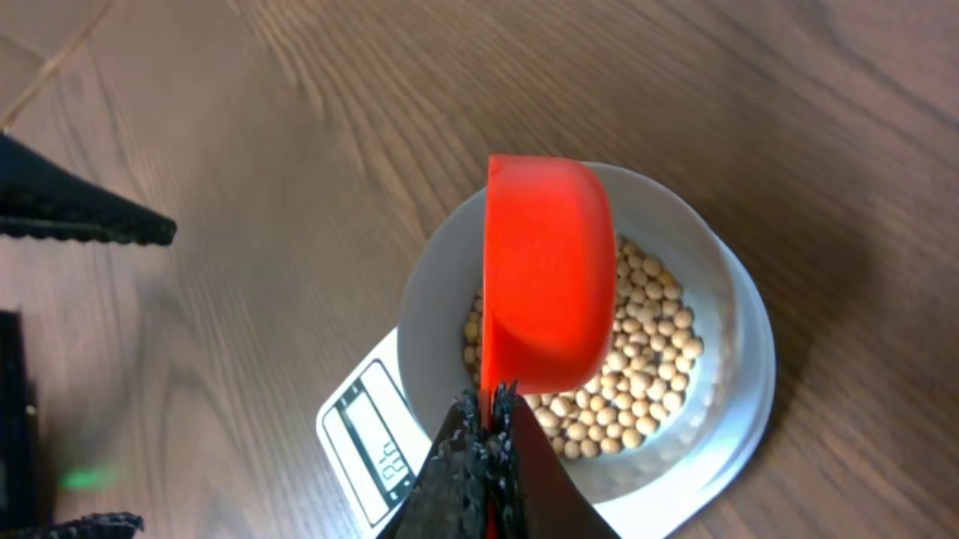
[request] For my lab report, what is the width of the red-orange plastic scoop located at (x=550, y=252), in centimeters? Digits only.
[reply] 3.0
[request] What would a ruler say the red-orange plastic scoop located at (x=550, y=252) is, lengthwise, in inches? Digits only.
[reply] 2.2
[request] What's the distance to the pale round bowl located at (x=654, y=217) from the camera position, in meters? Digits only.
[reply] 0.172
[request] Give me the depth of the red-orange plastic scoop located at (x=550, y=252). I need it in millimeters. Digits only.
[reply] 107
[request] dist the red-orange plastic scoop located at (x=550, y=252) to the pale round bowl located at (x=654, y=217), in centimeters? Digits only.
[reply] 8.2
